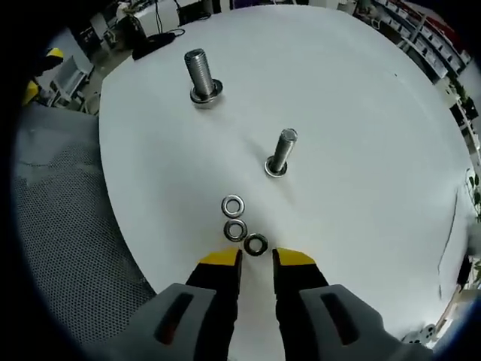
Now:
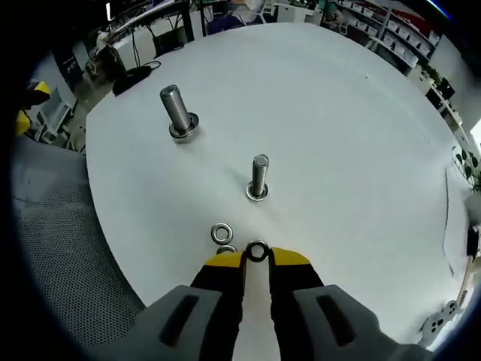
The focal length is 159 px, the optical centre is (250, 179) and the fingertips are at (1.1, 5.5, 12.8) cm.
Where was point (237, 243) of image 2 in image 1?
[247, 218]
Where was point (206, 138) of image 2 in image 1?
[227, 106]
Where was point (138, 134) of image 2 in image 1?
[156, 98]
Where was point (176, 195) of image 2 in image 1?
[190, 163]
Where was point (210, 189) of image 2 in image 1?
[226, 159]
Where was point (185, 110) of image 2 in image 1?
[209, 75]
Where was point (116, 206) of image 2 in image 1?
[126, 170]
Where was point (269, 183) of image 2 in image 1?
[290, 161]
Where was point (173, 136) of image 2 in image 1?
[193, 101]
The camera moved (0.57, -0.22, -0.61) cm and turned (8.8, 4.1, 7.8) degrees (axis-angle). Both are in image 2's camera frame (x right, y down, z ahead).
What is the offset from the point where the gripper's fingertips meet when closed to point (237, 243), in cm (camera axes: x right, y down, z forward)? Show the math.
In image 1: (247, 218)
Lens distortion: small
With the camera's turn undone = (247, 218) rotated by (-8.8, -4.1, -7.8) degrees = (242, 246)
Parallax in x = 242 - 237 = 5 px, too small to triangulate
Estimated depth: about 12.8 cm
Right of the camera: about -1.1 cm
Down from the camera: about 5.4 cm
Offset = (right, down, depth) - fingertips = (-1.1, 5.4, 12.8) - (1.1, 5.5, 12.8) = (-2.2, -0.1, 0.0) cm
Between the fingers? maybe
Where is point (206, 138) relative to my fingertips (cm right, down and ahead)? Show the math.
In image 1: (227, 106)
Lens distortion: small
With the camera's turn undone = (227, 106) rotated by (-8.8, -4.1, -7.8) degrees = (209, 137)
Parallax in x = 209 - 206 = 3 px, too small to triangulate
Estimated depth: about 17.1 cm
Right of the camera: about -5.0 cm
Down from the camera: about -4.7 cm
Offset = (right, down, depth) - fingertips = (-5.0, -4.7, 17.1) - (1.1, 5.5, 12.8) = (-6.1, -10.2, 4.3) cm
Between the fingers? no
